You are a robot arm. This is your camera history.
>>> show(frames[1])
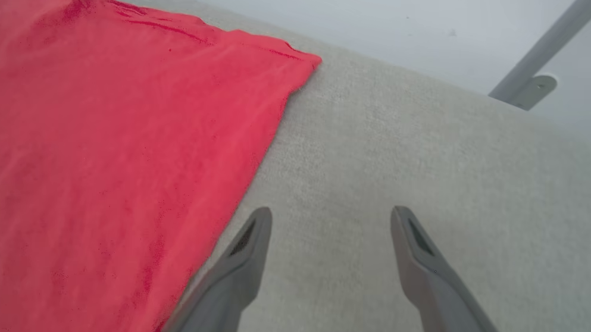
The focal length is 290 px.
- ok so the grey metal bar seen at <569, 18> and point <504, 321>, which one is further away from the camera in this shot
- The grey metal bar seen at <569, 18>
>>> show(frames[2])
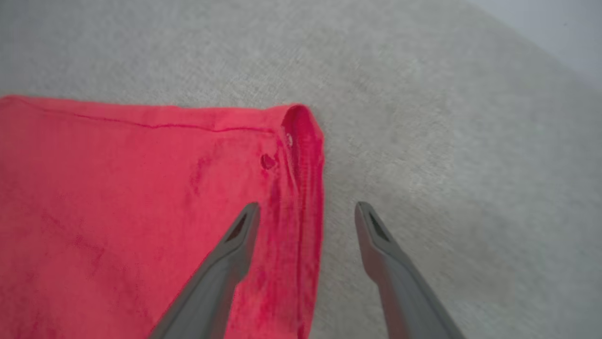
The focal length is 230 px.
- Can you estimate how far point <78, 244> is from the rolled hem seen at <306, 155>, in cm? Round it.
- About 15 cm
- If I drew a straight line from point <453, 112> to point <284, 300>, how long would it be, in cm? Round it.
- About 18 cm
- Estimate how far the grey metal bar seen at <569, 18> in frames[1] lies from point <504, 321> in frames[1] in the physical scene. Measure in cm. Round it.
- About 38 cm
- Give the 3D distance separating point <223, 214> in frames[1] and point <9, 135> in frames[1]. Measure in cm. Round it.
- About 18 cm
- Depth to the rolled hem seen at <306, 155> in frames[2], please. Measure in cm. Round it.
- About 16 cm
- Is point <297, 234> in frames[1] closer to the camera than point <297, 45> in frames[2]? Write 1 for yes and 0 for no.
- 0
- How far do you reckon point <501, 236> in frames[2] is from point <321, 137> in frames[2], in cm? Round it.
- About 14 cm
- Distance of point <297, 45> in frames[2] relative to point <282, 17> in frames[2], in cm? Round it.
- About 3 cm
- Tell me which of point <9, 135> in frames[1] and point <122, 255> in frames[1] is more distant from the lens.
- Point <9, 135> in frames[1]
